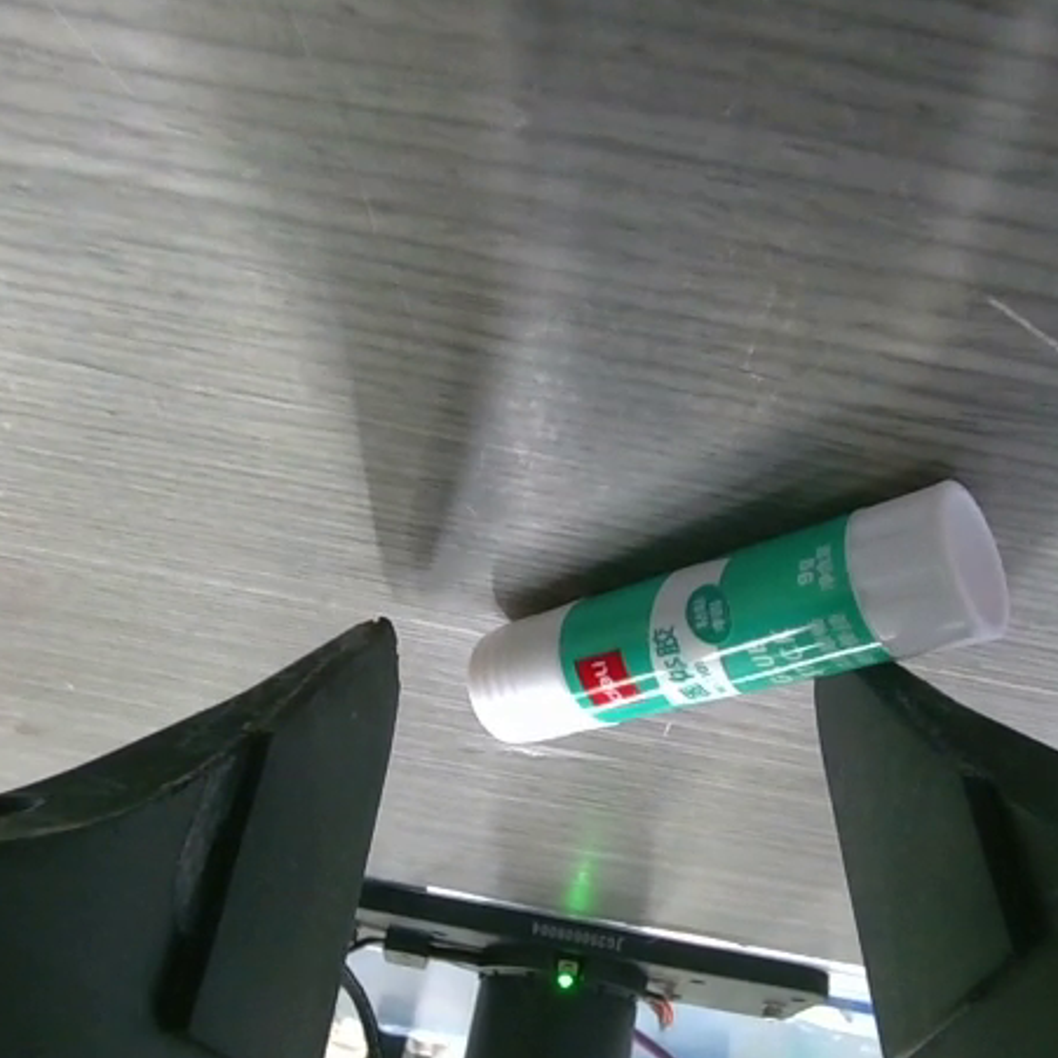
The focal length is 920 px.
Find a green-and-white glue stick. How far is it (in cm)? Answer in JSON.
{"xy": [894, 580], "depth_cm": 11.1}
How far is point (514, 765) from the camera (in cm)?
21.6
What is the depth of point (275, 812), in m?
0.09
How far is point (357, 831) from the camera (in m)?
0.12
